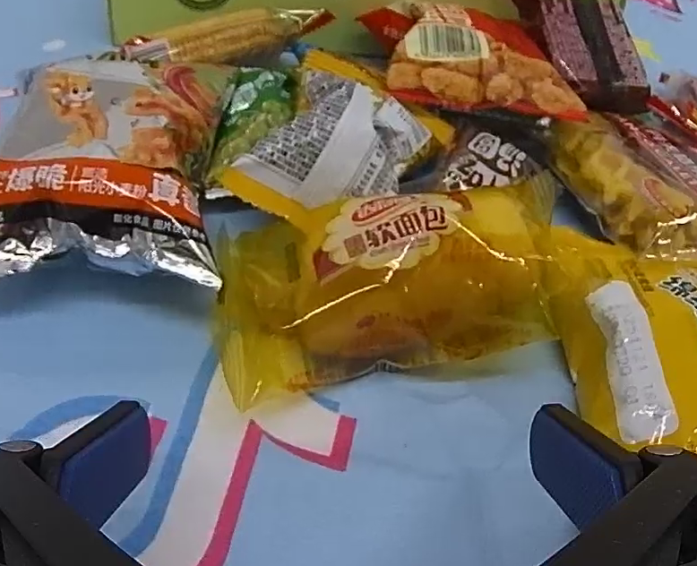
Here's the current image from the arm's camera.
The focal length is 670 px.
(1) Find the depth of point column 184, row 331. Measure in cm. No need to be exact. Say it as you would aloud.
Solution: Twenty-one centimetres.
(2) Determine the distance from point column 85, row 48 to point column 54, row 133. Measure in cm. No need to be exact. Say it as you would aloud.
Solution: Sixteen centimetres.
(3) Could you check which is nearer to the camera, point column 276, row 277 or point column 343, row 93?
Solution: Point column 276, row 277.
(4) How far into the scene is point column 85, row 48, counting from the camera, in cm? No need to be exact. Say it as you would aloud.
Solution: Thirty-four centimetres.
(5) depth of point column 311, row 148
Measure in cm. No need to be exact. Say it as you would aloud.
Solution: Twenty-two centimetres.
(6) How far does point column 54, row 133 lie from the point of view of this shot, in cm? No need to be exact. Say it as you would aloud.
Solution: Twenty-one centimetres.
